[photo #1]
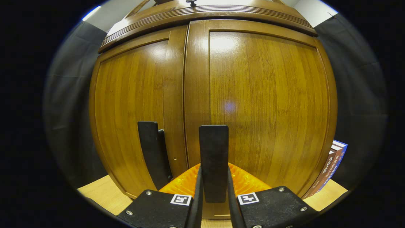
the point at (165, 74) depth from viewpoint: 16.4 centimeters
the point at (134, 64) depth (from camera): 17.5 centimeters
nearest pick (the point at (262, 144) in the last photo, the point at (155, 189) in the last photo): the point at (262, 144) in the last photo
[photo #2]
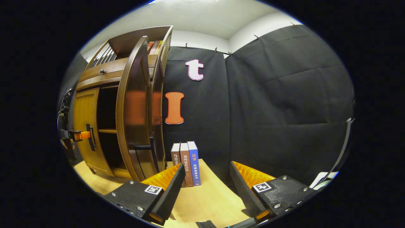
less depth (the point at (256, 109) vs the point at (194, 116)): the point at (256, 109)
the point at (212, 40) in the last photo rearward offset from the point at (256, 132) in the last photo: 99.6 centimeters
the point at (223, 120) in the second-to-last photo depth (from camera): 15.8 centimeters
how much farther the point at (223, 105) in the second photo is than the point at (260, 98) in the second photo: 30.9 centimeters
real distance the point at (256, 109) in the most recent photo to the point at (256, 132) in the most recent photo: 21.3 centimeters
